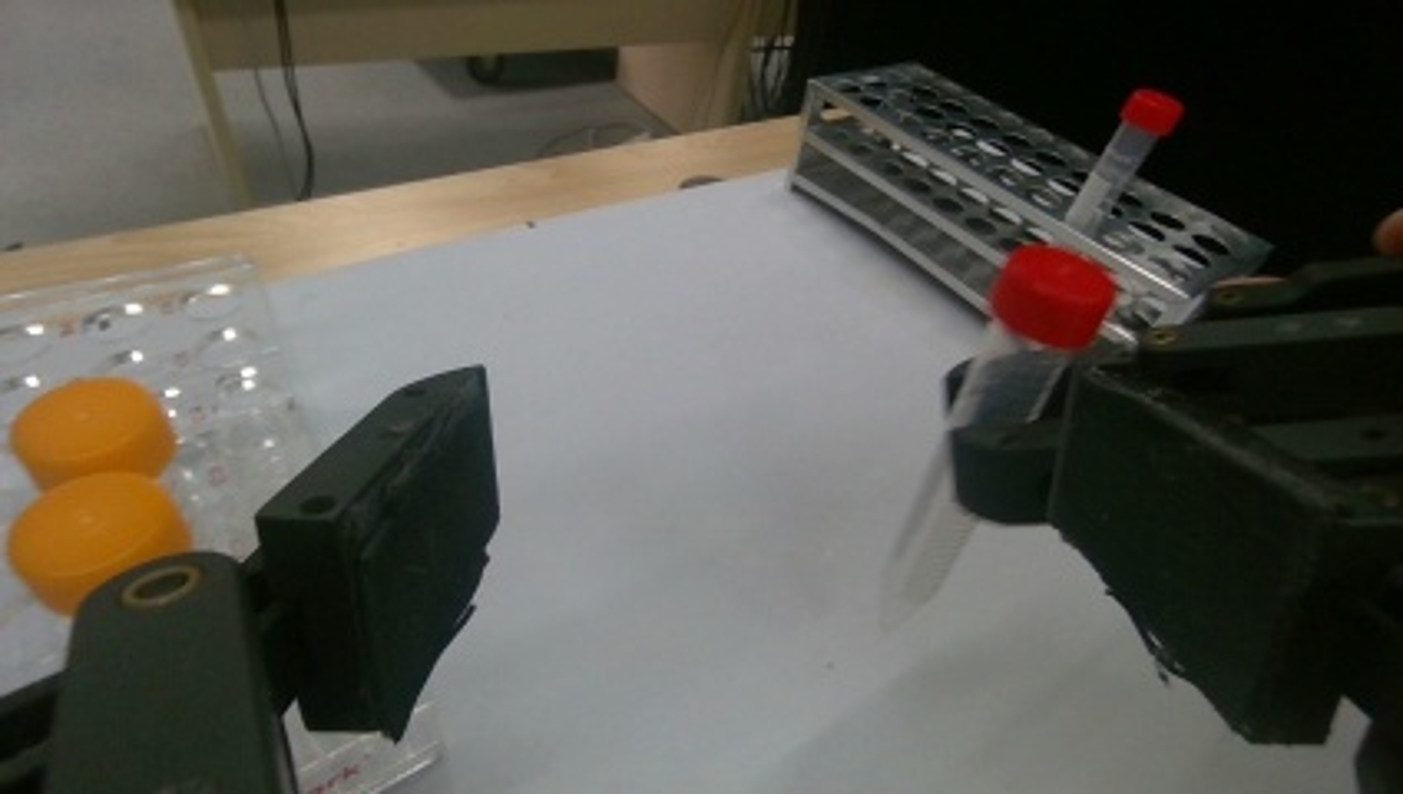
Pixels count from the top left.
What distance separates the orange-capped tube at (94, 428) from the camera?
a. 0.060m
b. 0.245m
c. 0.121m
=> c. 0.121m
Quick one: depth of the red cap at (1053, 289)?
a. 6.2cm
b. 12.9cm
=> b. 12.9cm
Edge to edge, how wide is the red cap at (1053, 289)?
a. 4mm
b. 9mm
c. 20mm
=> c. 20mm
